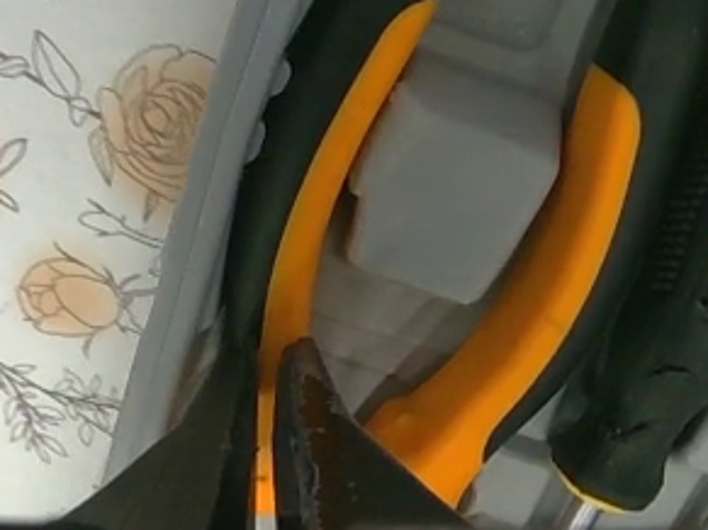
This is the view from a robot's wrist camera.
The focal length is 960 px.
Tell me the distance from the viewpoint to the spot at x=548, y=81. -> Approx. 0.145 meters
From where this photo was taken, how far away is the spot at x=66, y=319? -> Approx. 0.174 meters
What's the camera depth reading for the spot at x=417, y=161? -> Approx. 0.136 meters
Estimate depth: the spot at x=553, y=266. -> Approx. 0.142 meters
